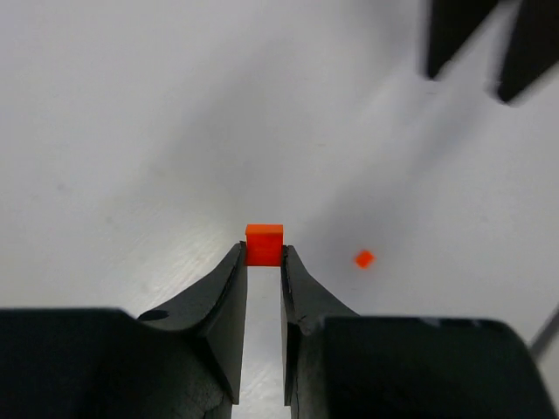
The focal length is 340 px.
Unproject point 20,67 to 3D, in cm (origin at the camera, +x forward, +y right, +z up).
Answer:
(32.2, -24.5, 13.7)

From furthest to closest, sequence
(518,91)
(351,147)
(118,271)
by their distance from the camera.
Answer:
(351,147) → (118,271) → (518,91)

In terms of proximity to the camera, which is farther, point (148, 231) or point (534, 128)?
point (534, 128)

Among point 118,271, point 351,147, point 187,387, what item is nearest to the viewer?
point 187,387

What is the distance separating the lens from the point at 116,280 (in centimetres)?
30.9

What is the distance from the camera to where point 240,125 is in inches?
13.03

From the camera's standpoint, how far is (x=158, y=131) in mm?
325

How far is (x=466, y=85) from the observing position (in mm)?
351

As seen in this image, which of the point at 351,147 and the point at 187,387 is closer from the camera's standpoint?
the point at 187,387

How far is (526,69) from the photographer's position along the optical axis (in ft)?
0.500

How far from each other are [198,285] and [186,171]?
9.54 inches

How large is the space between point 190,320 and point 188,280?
25.5cm

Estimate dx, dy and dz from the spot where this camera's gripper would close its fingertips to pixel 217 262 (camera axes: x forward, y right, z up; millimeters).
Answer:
(168, -51, -29)

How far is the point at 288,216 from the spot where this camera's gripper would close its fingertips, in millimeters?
178

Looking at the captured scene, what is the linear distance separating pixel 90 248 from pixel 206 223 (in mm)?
108

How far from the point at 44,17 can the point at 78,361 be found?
1.361ft

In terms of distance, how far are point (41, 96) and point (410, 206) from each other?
0.369 m

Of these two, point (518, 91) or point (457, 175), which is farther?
point (457, 175)

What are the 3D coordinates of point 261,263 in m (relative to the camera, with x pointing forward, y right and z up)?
(0.119, -0.006, -0.018)

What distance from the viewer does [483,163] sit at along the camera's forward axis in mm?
345

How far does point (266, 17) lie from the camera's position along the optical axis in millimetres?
344

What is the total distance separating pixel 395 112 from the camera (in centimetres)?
34.3

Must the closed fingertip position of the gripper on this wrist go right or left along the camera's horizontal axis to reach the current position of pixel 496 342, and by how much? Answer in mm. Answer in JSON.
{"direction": "right", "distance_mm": 28}

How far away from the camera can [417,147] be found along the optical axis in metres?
0.341

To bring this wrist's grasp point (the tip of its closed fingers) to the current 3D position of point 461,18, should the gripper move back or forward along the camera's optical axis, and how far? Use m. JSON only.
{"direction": "forward", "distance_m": 0.049}

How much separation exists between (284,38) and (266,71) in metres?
0.039

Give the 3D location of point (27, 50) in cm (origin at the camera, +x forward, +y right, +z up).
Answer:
(32.4, -24.0, 15.5)
